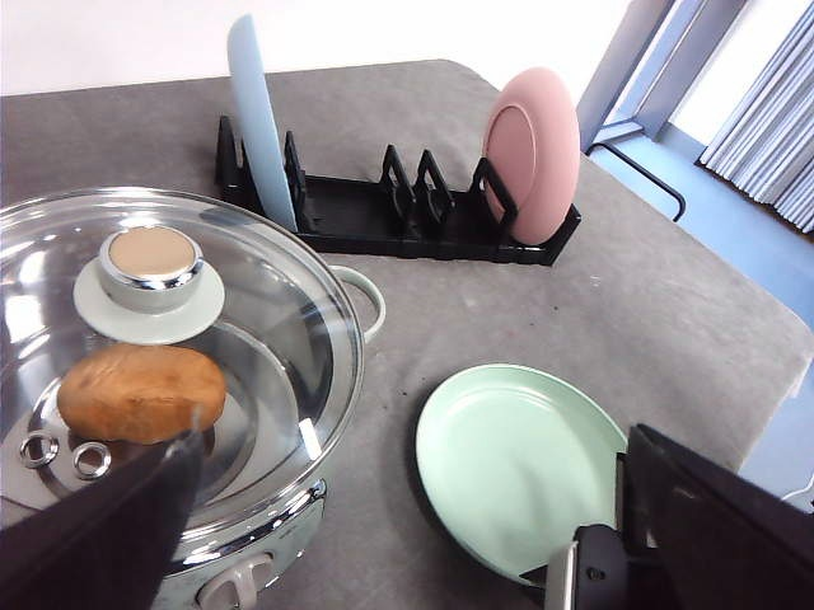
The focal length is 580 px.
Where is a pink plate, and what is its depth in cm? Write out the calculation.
Location: (532, 132)
Opposite edges: (531, 69), (531, 244)
Span in the image = 244 - 69 = 175 px
Real span ≈ 19.4 cm
Depth = focal length × real span / span in the image = 580 × 19.4 / 175 = 64.3 cm
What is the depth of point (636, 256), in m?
0.83
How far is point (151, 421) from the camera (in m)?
0.34
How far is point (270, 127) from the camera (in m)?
0.48
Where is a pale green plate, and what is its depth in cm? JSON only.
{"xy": [515, 450], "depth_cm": 51.8}
